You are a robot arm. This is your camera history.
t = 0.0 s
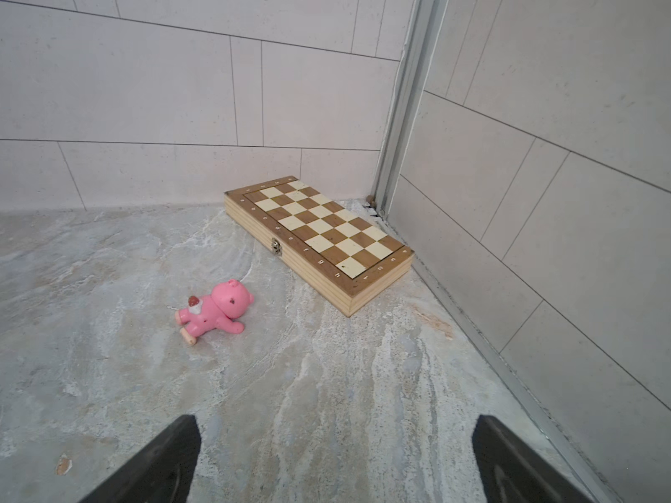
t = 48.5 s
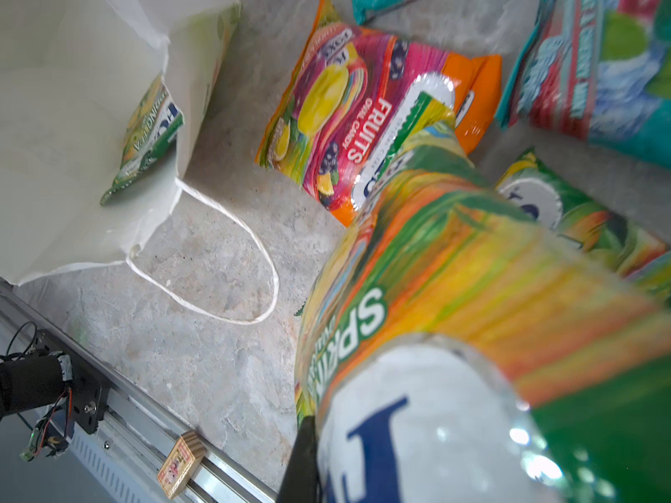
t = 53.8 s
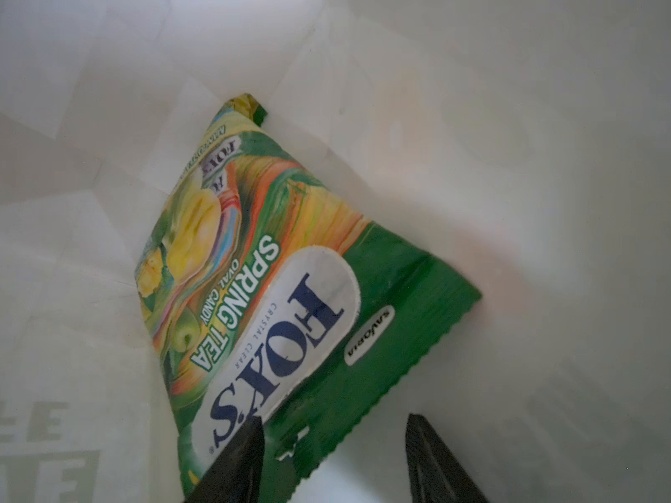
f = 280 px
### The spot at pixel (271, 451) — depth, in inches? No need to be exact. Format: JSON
{"result_in": 4}

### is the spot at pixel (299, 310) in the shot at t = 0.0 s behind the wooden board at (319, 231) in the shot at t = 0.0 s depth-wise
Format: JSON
{"result": false}

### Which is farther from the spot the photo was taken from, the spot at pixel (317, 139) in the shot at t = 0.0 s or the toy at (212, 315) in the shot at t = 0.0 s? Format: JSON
{"result": "spot at pixel (317, 139) in the shot at t = 0.0 s"}

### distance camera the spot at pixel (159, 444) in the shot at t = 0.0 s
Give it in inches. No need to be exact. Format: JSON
{"result_in": 3}

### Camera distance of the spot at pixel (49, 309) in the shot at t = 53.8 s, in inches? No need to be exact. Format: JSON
{"result_in": 6}

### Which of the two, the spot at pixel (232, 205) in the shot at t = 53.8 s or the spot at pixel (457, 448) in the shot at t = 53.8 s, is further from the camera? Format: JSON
{"result": "spot at pixel (232, 205) in the shot at t = 53.8 s"}

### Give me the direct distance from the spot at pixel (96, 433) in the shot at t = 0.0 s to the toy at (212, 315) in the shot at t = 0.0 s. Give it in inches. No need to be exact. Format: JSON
{"result_in": 4}

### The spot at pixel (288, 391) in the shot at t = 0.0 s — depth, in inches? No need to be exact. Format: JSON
{"result_in": 9}

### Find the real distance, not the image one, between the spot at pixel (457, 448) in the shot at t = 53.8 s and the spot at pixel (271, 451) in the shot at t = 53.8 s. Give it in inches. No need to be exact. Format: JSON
{"result_in": 3}

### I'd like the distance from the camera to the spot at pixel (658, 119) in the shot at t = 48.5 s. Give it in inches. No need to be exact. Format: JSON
{"result_in": 6}

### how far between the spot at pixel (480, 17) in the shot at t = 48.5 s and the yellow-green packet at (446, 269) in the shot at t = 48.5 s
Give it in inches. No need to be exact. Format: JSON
{"result_in": 9}

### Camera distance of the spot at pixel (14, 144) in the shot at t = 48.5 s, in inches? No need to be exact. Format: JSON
{"result_in": 9}

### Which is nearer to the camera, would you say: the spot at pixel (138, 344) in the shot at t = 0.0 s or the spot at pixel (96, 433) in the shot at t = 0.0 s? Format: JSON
{"result": "spot at pixel (96, 433) in the shot at t = 0.0 s"}

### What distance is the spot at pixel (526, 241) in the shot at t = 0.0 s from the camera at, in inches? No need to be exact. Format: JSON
{"result_in": 11}

